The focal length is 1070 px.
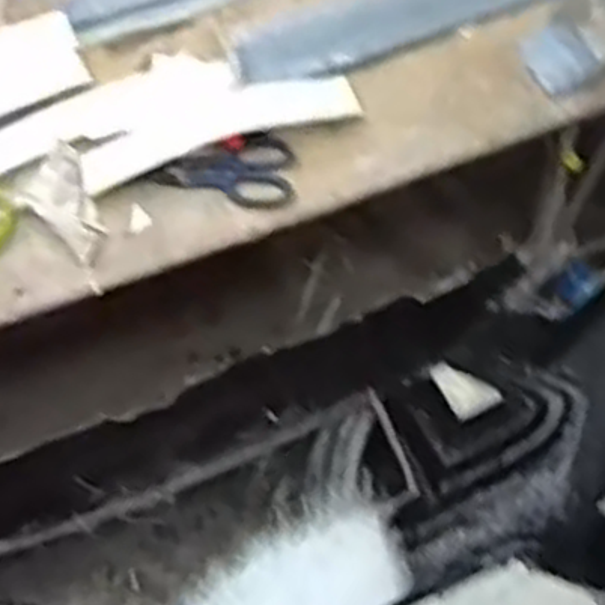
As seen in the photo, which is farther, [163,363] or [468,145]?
[163,363]

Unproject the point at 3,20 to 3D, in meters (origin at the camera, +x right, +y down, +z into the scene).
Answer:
(-0.392, -0.370, 1.452)

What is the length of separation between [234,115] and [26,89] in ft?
0.89

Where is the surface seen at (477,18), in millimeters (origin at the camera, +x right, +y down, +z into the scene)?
(230, -370, 1415)

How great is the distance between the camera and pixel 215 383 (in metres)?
1.44

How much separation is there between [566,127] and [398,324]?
13.35 inches

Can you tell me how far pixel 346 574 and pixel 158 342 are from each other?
695 millimetres

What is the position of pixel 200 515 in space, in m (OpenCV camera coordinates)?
(-0.157, 0.330, 1.651)

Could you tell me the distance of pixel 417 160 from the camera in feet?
4.23

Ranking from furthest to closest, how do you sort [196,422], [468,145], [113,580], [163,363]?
[163,363]
[113,580]
[196,422]
[468,145]

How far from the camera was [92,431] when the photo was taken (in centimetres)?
142.6

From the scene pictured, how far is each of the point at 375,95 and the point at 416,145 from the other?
11.8cm

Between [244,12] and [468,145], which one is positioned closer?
[468,145]

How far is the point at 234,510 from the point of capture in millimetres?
1676

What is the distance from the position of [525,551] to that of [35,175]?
75.1 cm

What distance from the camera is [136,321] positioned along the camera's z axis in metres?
1.83

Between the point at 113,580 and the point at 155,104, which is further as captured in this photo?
the point at 113,580

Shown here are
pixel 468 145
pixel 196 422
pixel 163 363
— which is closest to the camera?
pixel 468 145

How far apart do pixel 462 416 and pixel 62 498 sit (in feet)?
1.76

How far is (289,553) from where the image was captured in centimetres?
130.5

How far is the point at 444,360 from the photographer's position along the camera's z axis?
1434 millimetres

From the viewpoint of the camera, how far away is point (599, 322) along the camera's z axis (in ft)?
4.41

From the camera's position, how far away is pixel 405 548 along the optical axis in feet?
4.52
